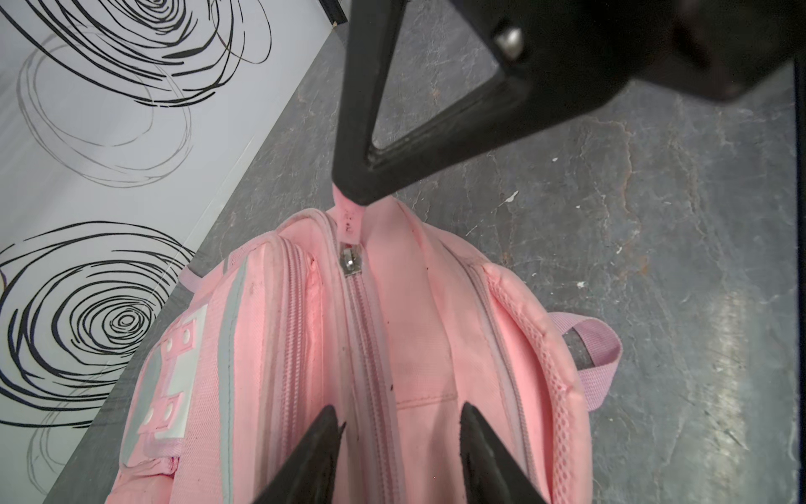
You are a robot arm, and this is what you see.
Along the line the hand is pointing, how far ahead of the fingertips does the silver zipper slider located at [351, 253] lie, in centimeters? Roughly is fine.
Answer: That'd be 6 centimeters.
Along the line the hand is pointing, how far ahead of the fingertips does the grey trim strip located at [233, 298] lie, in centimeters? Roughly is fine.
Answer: That'd be 7 centimeters.
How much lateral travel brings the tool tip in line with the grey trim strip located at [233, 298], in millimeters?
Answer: Estimate: 92 millimeters to the left.
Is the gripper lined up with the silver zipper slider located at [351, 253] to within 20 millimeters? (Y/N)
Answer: N
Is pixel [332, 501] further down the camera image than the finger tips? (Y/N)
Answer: Y.
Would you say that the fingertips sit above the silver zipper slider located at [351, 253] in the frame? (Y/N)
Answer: N.
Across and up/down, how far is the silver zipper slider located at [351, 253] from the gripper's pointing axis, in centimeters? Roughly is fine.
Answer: Go 2 centimeters to the left and 3 centimeters up.
